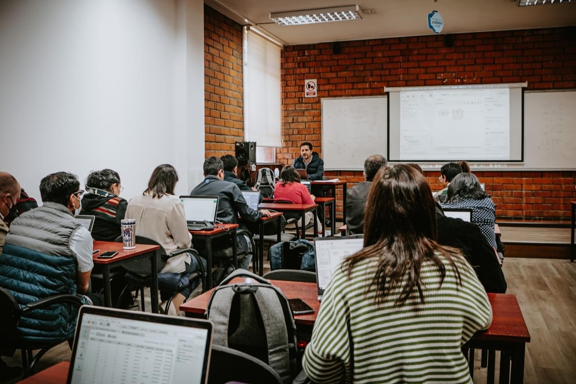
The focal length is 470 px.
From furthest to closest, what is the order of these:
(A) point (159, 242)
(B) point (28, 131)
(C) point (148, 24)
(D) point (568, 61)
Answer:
(D) point (568, 61), (C) point (148, 24), (B) point (28, 131), (A) point (159, 242)

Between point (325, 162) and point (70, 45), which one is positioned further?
point (325, 162)

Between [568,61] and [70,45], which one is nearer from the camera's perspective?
[70,45]

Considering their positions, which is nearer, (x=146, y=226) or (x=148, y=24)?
(x=146, y=226)

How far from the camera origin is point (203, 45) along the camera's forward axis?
5852 millimetres

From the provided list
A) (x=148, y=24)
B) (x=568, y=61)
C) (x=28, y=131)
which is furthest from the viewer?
(x=568, y=61)

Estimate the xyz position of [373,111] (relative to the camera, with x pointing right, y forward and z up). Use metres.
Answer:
(1.50, 8.23, 1.41)

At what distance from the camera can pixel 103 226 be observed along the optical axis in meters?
3.49

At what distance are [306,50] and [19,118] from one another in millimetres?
5529

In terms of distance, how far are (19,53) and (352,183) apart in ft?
18.6

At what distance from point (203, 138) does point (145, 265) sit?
2.96m

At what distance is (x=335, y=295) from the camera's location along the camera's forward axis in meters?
1.20

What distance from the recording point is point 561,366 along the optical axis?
9.77 ft

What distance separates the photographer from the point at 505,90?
300 inches

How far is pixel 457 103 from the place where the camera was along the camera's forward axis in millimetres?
7824

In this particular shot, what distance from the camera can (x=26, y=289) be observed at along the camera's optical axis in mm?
2293

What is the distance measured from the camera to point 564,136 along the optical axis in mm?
7418

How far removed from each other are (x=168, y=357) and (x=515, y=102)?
785 centimetres

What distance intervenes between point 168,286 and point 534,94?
264 inches

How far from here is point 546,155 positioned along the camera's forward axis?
7.51m

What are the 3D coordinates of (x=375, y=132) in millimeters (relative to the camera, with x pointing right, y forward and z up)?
(1538, 8250, 1038)

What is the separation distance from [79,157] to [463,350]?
3491 millimetres

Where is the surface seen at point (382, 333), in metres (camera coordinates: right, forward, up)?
(0.24, 1.18, -0.35)
